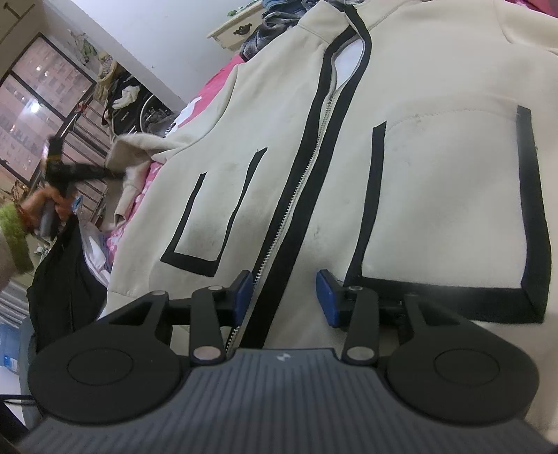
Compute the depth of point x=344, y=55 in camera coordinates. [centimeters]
28.0 cm

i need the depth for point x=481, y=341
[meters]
0.051 m

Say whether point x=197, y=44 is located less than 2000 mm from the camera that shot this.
yes

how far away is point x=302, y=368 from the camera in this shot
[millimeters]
52 mm

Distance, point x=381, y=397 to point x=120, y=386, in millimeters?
55 mm

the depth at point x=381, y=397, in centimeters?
4.1 cm

